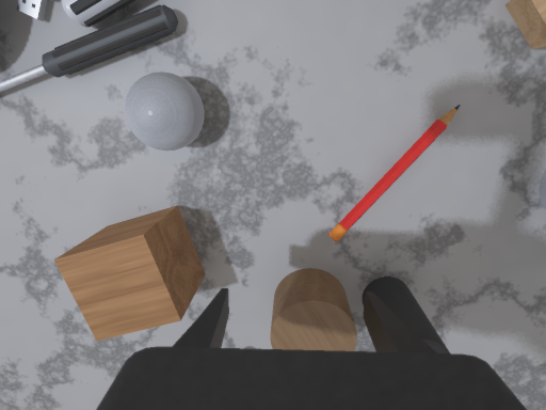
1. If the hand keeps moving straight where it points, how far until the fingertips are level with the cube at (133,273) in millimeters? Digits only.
16
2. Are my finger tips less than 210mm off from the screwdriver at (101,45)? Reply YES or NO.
YES.
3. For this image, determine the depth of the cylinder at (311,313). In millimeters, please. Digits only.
183
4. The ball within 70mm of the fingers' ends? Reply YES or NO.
NO.
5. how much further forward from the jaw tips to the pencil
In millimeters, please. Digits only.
53
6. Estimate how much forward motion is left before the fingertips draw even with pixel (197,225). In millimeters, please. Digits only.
65
